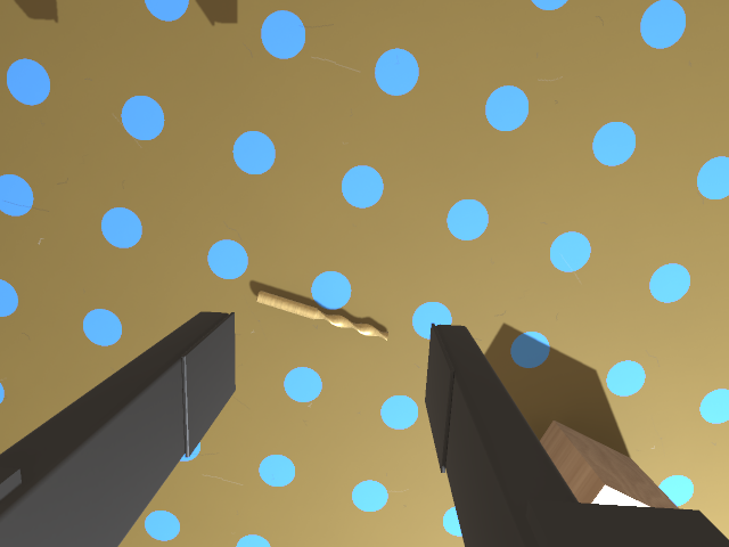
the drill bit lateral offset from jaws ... 16 mm to the left
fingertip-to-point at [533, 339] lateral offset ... 91 mm to the right
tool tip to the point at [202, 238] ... 117 mm
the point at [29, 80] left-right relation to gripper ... Left
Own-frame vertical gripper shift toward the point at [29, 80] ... Up
